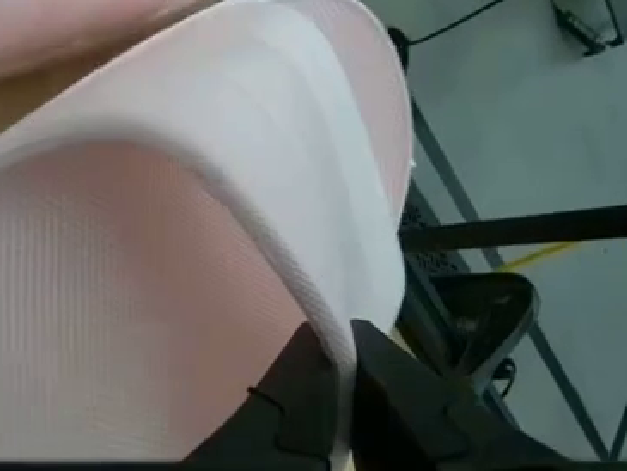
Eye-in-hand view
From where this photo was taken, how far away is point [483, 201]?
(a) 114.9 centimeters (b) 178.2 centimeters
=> (b) 178.2 centimeters
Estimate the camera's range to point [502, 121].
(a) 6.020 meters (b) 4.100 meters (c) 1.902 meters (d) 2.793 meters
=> (c) 1.902 meters
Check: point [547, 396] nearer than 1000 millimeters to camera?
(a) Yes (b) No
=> (b) No
